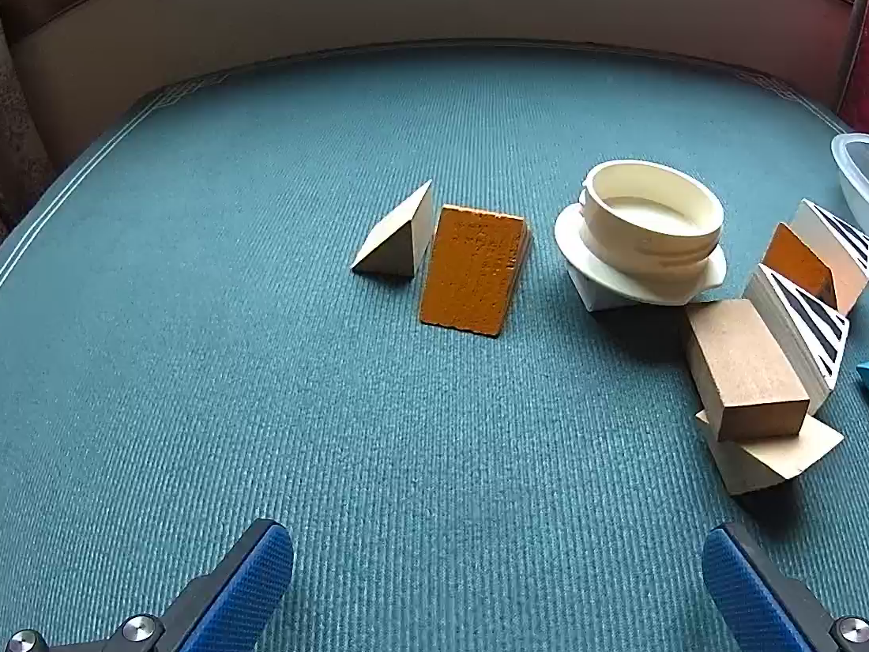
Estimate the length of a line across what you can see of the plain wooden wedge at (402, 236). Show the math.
Real size: about 4.2 cm
Edges: (378, 276), (433, 186)
Size in the image = sqrt((433 - 378)^2 + (276 - 186)^2) = 105 px
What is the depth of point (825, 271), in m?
0.141
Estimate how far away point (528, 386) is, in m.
0.156
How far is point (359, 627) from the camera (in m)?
0.109
